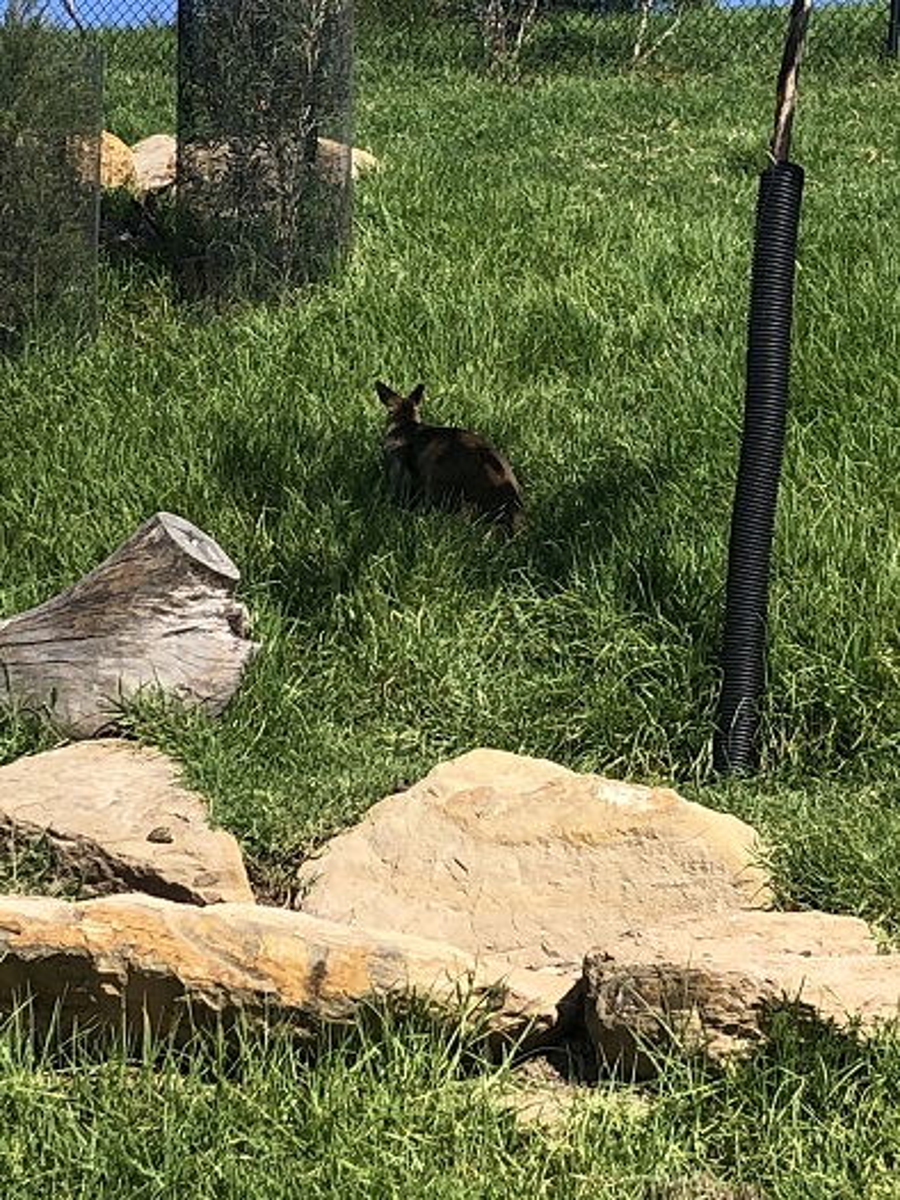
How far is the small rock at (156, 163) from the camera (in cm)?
1045.3
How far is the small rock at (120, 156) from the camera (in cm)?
1002.3
